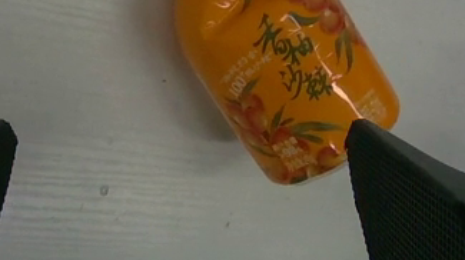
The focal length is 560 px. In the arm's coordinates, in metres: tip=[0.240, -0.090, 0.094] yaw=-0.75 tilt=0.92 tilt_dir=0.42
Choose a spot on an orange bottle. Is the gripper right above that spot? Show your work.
Orange bottle: at (269, 37)
Going straight down, the gripper lands at: (80, 123)
Error right in the picture ≈ 0.051 m
Error up in the picture ≈ 0.034 m
Picture right, in the arm's axes = (cos(yaw), sin(yaw)) = (cos(-0.75), sin(-0.75)) = (0.732, -0.682)
Picture up, in the arm's axes = (-sin(yaw), cos(yaw)) = (0.682, 0.732)
Move = error right × picture right + error up × picture up = 0.051 × (0.732, -0.682) + 0.034 × (0.682, 0.732) = (0.061, -0.010) m
New position = tip + move = (0.240, -0.090) + (0.061, -0.010) = (0.301, -0.100) m
Length of the move = √(0.061² + (-0.010)²) = 0.062 m
Lined up (within 0.02 m)? 0.062 ≥ 0.02, so no
